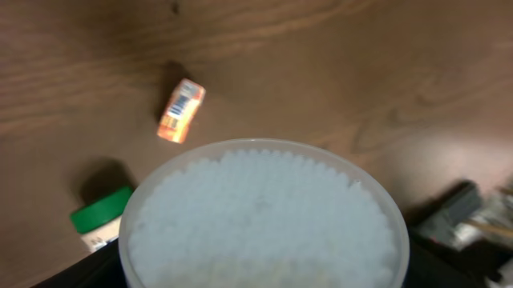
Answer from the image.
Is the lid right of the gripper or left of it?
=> left
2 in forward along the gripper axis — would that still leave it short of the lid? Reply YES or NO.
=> YES
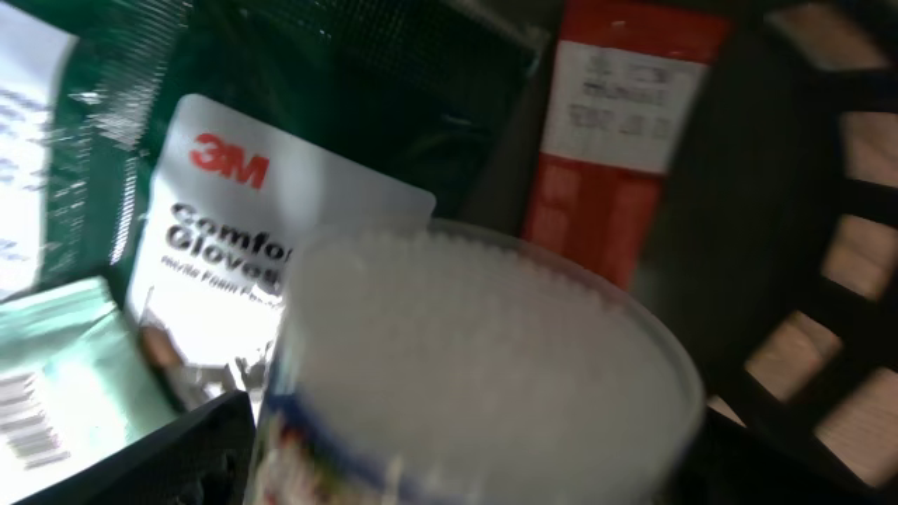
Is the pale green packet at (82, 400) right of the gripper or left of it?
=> left
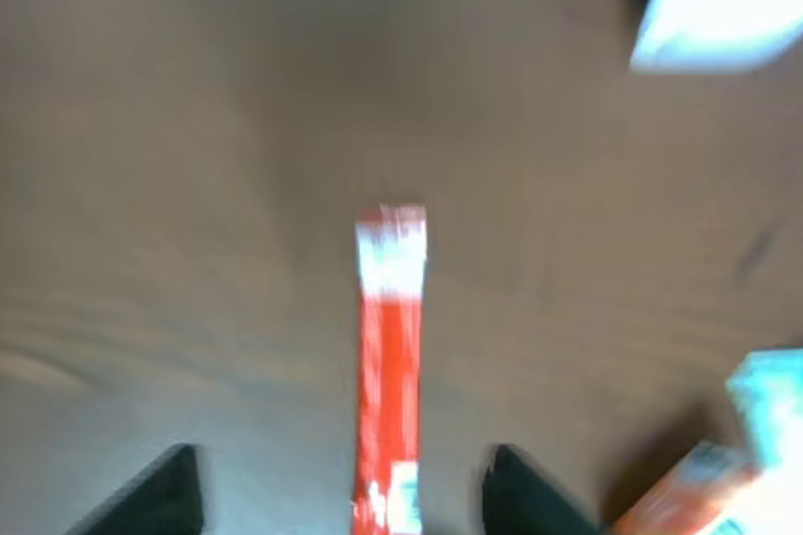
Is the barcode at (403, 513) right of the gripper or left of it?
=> right
